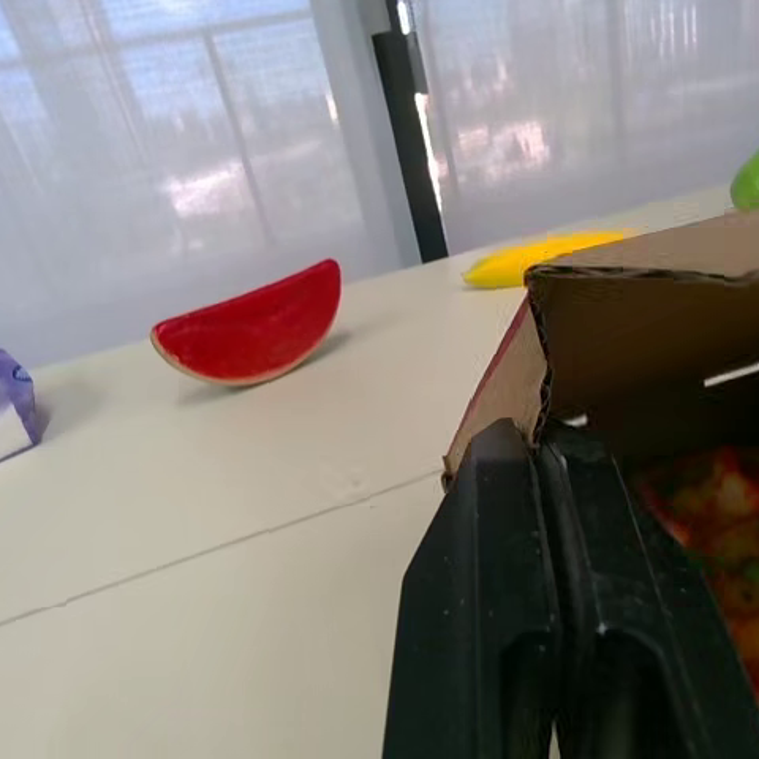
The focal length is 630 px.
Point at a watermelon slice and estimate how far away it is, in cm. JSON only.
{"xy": [241, 340], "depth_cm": 42.6}
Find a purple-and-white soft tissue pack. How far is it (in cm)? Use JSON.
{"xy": [2, 427], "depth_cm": 39.8}
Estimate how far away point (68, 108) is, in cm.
68.3
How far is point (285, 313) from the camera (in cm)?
44.2
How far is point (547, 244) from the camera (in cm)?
54.0
